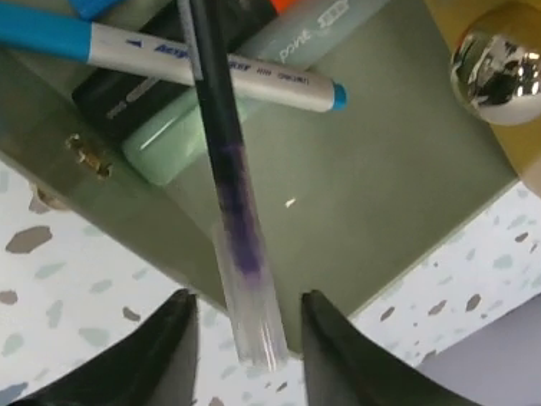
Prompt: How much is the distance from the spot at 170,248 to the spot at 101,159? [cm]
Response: 3.6

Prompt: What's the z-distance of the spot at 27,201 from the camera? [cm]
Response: 23.5

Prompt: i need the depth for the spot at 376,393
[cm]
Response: 7.4

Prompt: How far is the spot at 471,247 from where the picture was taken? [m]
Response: 0.402

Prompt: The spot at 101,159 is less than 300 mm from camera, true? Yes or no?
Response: Yes

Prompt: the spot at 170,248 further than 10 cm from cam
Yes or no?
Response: Yes

